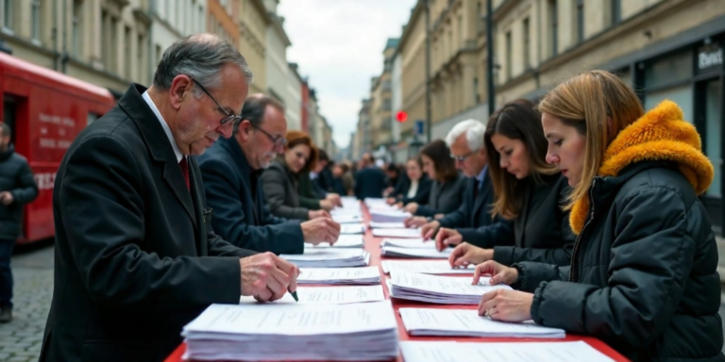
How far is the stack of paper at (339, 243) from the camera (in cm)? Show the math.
Endpoints: (304, 243), (364, 242)
Real span ≈ 37.4 cm
Span in pixels = √((364 - 304)² + (243 - 242)²) = 60 px
Focal length ≈ 720 px
Distance = focal length · real span / span in pixels = 720 · 37.4 / 60 = 448.8 cm
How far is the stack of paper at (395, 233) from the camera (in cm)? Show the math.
Endpoints: (372, 232), (420, 232)
Real span ≈ 36.1 cm
Span in pixels = 420 - 372 = 48 px
Distance = focal length · real span / span in pixels = 720 · 36.1 / 48 = 541.5 cm
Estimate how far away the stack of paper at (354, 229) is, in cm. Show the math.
Endpoints: (340, 228), (366, 228)
Real span ≈ 19.8 cm
Span in pixels = 366 - 340 = 26 px
Distance = focal length · real span / span in pixels = 720 · 19.8 / 26 = 548.3 cm
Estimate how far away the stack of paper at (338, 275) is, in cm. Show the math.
Endpoints: (299, 275), (379, 275)
Real span ≈ 34.5 cm
Span in pixels = 379 - 299 = 80 px
Distance = focal length · real span / span in pixels = 720 · 34.5 / 80 = 310.5 cm
